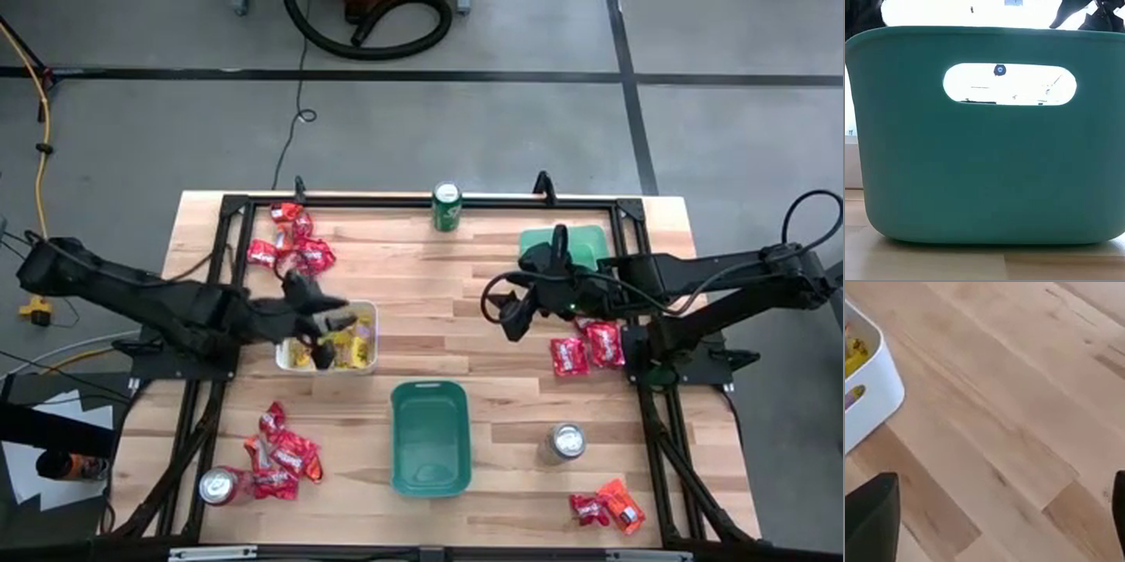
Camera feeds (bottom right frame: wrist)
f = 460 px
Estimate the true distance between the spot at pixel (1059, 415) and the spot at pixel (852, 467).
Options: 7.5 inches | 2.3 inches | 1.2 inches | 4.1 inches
7.5 inches
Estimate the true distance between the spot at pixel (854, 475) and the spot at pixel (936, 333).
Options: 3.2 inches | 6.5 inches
6.5 inches
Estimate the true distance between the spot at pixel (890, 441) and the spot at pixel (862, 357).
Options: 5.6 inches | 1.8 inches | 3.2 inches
3.2 inches
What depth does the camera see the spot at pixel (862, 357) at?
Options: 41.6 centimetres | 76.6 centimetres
41.6 centimetres
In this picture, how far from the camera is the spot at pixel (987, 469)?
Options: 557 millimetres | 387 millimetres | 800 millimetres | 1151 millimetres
387 millimetres
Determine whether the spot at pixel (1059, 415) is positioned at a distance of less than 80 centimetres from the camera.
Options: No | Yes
Yes
